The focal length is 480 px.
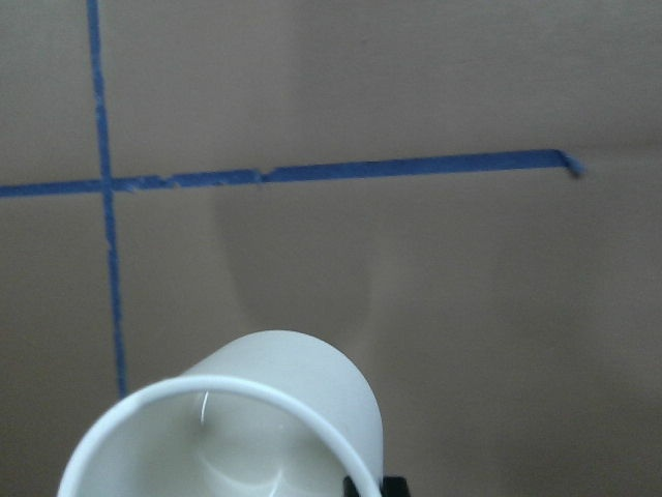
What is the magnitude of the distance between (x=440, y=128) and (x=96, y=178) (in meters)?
0.247

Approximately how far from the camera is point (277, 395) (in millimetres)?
146

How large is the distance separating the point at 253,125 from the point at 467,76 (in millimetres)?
135

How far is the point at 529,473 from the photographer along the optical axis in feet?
0.894

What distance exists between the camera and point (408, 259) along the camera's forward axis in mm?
285

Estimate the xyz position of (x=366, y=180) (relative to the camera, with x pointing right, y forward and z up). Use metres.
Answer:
(0.022, 0.290, 0.040)

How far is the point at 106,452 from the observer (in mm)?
158

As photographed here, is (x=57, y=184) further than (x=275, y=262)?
Yes

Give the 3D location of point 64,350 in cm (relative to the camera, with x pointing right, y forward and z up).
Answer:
(-20.5, 36.7, -8.0)

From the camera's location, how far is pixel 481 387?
27.7 cm

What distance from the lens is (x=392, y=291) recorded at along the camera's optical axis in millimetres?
289

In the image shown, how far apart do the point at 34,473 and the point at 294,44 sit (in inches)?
15.24

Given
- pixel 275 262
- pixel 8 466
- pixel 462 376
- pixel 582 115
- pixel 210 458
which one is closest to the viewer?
pixel 210 458

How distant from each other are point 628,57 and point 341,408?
232mm

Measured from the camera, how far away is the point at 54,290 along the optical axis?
36.7 cm

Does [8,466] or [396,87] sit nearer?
[396,87]

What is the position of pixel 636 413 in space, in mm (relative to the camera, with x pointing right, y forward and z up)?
(164, 255, -89)

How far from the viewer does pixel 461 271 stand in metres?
0.276

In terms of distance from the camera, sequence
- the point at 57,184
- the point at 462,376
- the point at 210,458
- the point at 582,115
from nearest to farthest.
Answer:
the point at 210,458 < the point at 582,115 < the point at 462,376 < the point at 57,184

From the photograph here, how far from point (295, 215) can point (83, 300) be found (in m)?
0.183

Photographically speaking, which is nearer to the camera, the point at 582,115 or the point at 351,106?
the point at 582,115

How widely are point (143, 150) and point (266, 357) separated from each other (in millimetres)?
225

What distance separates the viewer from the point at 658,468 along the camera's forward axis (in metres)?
0.253
